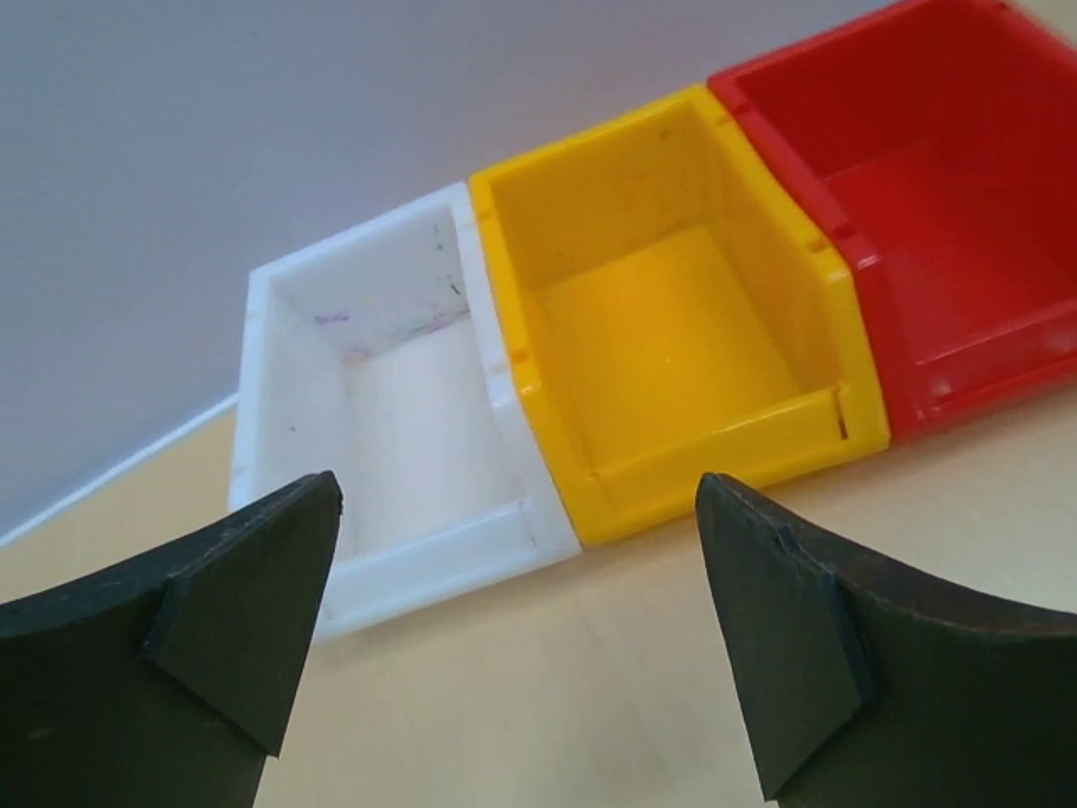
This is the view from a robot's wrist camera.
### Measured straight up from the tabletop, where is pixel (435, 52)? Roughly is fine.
approximately 116 millimetres

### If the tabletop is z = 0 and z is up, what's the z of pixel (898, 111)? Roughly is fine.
approximately 29 millimetres

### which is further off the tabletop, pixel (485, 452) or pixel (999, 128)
pixel (999, 128)

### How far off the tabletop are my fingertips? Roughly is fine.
approximately 137 millimetres

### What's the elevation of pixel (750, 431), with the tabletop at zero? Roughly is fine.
approximately 46 millimetres

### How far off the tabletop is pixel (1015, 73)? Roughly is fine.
approximately 62 millimetres

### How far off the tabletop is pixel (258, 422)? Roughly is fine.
approximately 76 millimetres

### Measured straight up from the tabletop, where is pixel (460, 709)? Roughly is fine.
approximately 0 millimetres

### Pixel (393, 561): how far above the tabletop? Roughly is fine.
approximately 45 millimetres

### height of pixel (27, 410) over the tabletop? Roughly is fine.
approximately 63 millimetres

